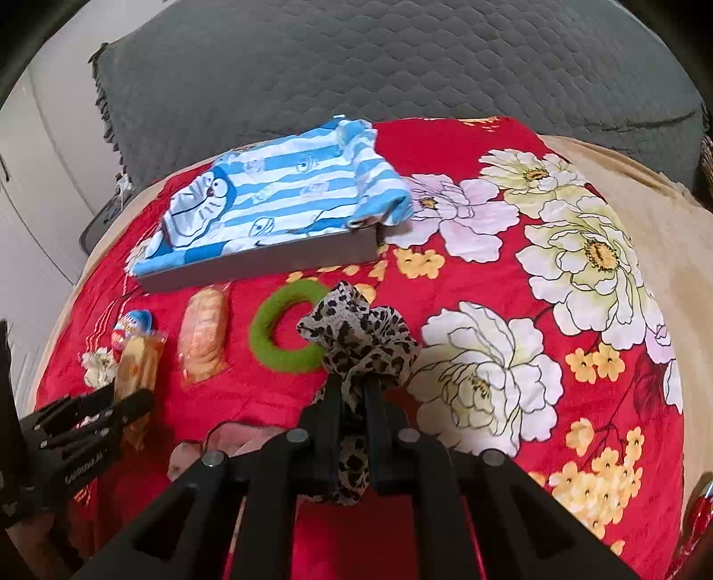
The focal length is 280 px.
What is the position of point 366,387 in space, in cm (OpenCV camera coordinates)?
(0.5, 3.0, 10.6)

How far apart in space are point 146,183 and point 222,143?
13.08 inches

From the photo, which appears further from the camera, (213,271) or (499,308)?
(213,271)

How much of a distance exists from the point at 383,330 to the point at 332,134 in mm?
344

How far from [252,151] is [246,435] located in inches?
16.51

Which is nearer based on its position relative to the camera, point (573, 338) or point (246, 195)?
point (573, 338)

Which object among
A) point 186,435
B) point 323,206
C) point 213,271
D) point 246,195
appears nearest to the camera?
point 186,435

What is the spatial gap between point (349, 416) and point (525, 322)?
14.4 centimetres

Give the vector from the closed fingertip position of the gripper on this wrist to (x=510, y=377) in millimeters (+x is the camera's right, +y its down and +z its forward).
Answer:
(99, 6, 23)

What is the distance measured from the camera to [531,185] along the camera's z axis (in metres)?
0.24

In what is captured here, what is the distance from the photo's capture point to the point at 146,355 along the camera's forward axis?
17.6 centimetres

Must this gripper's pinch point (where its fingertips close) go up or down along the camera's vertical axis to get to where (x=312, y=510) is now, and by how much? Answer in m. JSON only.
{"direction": "down", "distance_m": 0.082}

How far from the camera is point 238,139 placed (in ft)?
1.79

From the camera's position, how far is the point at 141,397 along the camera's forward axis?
155mm

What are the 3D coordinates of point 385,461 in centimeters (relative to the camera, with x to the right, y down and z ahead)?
(0.8, 4.0, 6.6)

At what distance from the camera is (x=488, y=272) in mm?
197

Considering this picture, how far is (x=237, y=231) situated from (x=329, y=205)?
12.1 centimetres

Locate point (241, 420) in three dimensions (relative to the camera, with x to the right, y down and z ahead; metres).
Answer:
(-0.081, 0.078, 0.174)

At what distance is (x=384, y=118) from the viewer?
499 millimetres

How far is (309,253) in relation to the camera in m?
0.24

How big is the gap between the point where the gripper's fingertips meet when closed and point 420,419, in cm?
5.3

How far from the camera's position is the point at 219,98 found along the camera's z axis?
17.92 inches

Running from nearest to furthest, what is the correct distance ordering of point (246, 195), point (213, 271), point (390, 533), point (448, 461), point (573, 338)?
point (448, 461) < point (390, 533) < point (573, 338) < point (213, 271) < point (246, 195)

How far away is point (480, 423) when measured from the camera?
14.0cm

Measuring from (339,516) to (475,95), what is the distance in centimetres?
72.2

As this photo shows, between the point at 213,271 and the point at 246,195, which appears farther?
the point at 246,195

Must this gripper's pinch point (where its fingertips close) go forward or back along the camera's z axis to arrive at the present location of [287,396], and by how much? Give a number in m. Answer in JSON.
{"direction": "forward", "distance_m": 0.048}
